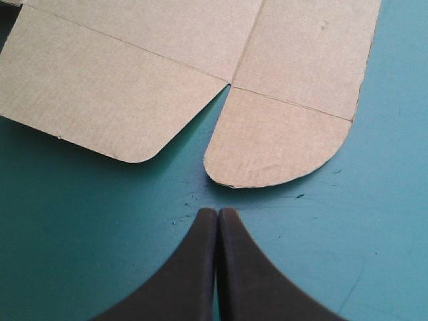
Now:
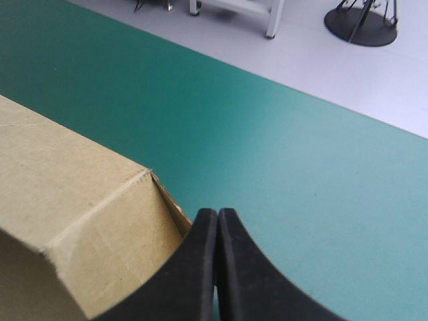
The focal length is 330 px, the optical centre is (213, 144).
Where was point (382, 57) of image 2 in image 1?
out of view
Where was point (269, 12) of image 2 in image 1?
out of view
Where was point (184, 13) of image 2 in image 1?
out of view
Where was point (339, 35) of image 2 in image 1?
out of view
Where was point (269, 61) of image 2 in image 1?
out of view
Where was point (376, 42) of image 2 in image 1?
out of view
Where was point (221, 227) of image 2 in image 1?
on the gripper
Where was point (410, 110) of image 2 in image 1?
out of view
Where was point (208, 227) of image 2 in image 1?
on the gripper
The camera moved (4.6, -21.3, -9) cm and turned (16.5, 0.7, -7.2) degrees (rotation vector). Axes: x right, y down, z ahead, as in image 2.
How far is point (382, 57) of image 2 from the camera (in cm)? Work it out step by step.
Match in image 1: out of view, so can't triangulate
Depth ≈ 211.8 cm
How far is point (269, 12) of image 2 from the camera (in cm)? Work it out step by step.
Match in image 1: out of view, so can't triangulate
Depth ≈ 219.0 cm
